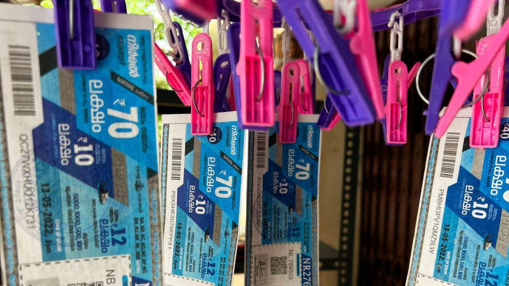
> How wide does the magenta clothespin at pixel (488, 101) measure? [m] Roughly is fine.
~0.02 m
> From end to end, how long is the metal ring at pixel (422, 67)? [m] Roughly is fine.
~0.03 m
> How long is the magenta clothespin at pixel (488, 101) please? [m] Roughly is fine.
~0.07 m
> How wide does the hand have to open to take the barcode strip at pixel (22, 80)? [m] Roughly is fine.
~0.01 m
> The pink clothespin at pixel (201, 85): how long? [m] Roughly is fine.
~0.07 m
